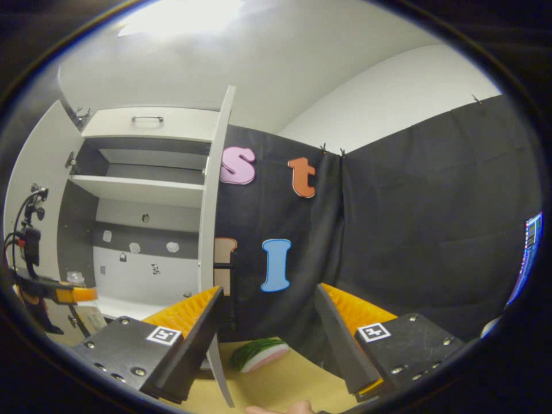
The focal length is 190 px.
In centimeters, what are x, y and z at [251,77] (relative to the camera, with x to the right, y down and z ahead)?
(-18.2, -119.1, 113.0)

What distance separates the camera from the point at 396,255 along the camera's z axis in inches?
25.43

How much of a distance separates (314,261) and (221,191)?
0.594 meters

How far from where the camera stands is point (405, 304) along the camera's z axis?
0.527m

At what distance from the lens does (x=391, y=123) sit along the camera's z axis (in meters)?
0.812

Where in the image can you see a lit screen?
[532, 252]

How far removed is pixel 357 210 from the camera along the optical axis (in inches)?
34.91

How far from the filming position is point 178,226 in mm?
632

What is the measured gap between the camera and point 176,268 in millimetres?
601

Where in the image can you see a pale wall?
[390, 92]

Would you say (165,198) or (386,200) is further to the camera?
(386,200)

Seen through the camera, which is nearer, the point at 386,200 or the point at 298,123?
the point at 386,200

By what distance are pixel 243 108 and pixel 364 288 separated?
187.7cm

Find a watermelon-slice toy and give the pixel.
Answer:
(260, 354)

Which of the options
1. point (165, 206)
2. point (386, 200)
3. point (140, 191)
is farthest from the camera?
point (386, 200)

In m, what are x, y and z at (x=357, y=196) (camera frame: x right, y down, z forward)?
(0.430, -0.062, 0.900)

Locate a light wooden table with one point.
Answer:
[290, 385]

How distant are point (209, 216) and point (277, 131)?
79.12 inches

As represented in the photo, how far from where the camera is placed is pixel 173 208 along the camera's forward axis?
632 millimetres

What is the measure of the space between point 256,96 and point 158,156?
128.8 cm

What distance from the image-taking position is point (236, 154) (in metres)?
0.836
